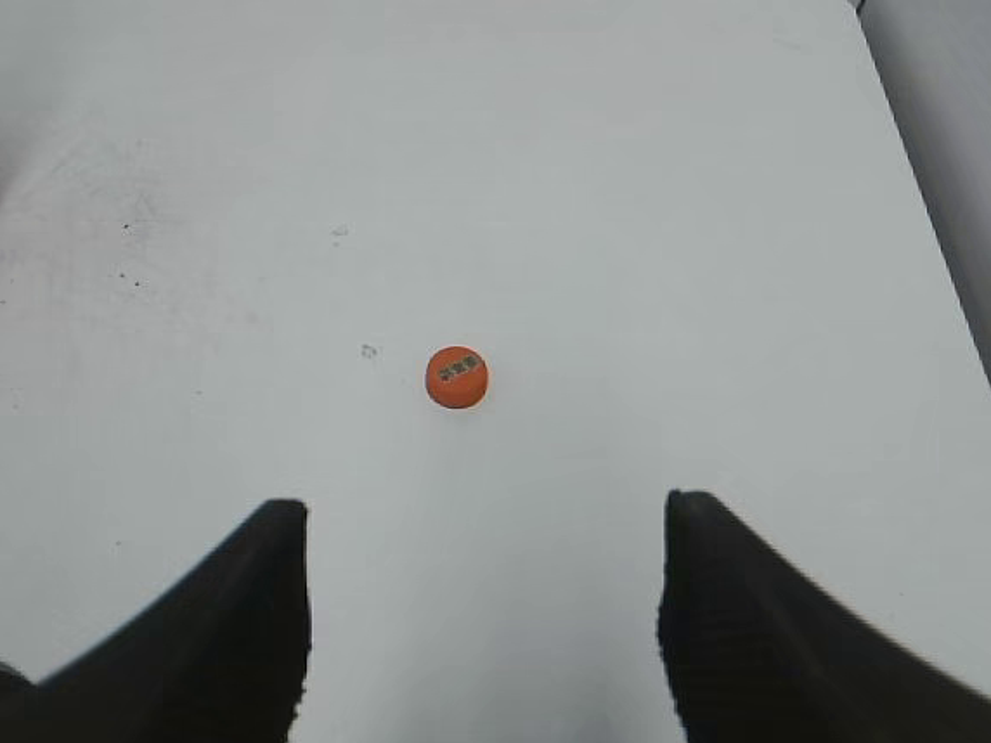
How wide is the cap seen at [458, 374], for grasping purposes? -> 2.8 centimetres
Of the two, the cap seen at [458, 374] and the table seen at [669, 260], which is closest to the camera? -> the cap
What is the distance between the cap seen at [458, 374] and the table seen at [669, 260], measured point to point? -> 14.9 centimetres
